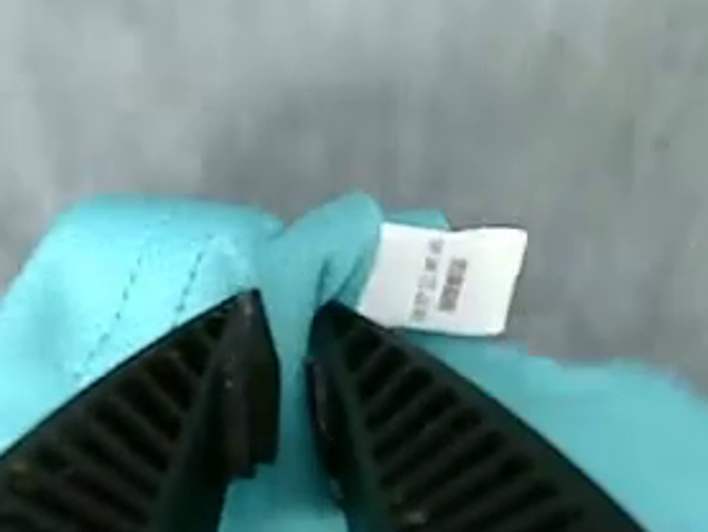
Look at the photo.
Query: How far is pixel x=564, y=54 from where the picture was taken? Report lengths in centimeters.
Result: ~17.6 cm
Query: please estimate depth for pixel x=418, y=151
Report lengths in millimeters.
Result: ~178 mm
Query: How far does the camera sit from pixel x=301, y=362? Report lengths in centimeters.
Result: ~13.9 cm
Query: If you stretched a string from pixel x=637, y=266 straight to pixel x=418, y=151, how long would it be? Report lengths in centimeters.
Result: ~4.4 cm
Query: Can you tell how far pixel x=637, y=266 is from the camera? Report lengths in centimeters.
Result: ~19.4 cm
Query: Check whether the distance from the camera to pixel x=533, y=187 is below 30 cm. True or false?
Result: true
